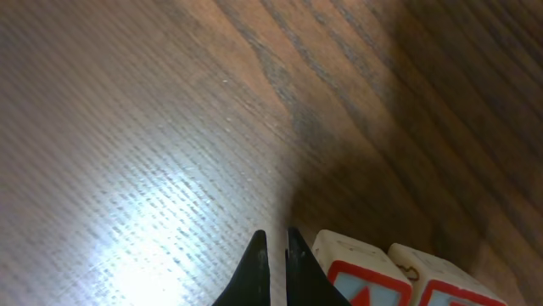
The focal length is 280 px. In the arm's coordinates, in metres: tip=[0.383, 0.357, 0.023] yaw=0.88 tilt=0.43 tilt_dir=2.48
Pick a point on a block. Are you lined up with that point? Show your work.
Block: pixel (362, 273)
Where the gripper would land: (269, 230)
Offset right in the image ≈ 0.031 m
Offset up in the image ≈ -0.005 m
Image right, in the arm's axes = (cos(yaw), sin(yaw)) = (cos(0.88), sin(0.88)) = (0.637, 0.771)
Image up, in the arm's axes = (-sin(yaw), cos(yaw)) = (-0.771, 0.637)
Move = offset right × image right + offset up × image up = 0.031 × (0.637, 0.771) + (-0.005) × (-0.771, 0.637) = (0.024, 0.021) m
Target = tip + move = (0.383, 0.357) + (0.024, 0.021) = (0.407, 0.378) m
Distance to move = √(0.024² + 0.021²) = 0.032 m
Lined up (within 0.02 m)? 0.032 ≥ 0.02, so no
